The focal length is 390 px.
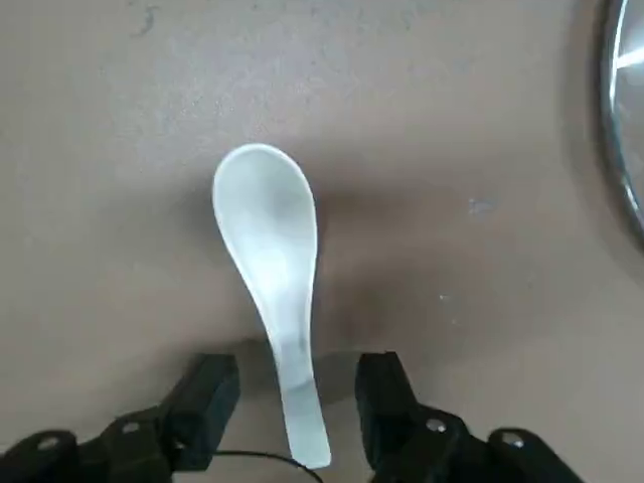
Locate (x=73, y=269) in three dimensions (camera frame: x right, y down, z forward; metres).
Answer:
(-0.099, 0.009, 0.152)

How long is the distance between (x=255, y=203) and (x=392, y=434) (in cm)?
8.9

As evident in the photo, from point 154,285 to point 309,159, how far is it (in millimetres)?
80

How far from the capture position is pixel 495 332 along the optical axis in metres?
0.169

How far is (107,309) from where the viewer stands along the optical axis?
0.157 meters

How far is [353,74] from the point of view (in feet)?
0.467

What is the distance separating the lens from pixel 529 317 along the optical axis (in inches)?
6.64

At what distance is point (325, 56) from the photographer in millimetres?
140

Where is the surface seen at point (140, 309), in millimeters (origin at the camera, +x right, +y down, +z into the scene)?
(-75, 26, 158)

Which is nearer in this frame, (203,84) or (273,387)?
(203,84)

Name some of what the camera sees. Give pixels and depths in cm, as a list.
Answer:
- spoon (272,291): 15.1 cm

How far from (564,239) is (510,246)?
2.3 centimetres

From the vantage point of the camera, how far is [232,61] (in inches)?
5.47

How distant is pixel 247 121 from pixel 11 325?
0.126 m

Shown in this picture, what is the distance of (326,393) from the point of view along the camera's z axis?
17.1 centimetres

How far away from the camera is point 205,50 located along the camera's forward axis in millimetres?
138

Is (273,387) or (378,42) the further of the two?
(273,387)

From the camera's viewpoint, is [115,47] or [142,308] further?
[142,308]
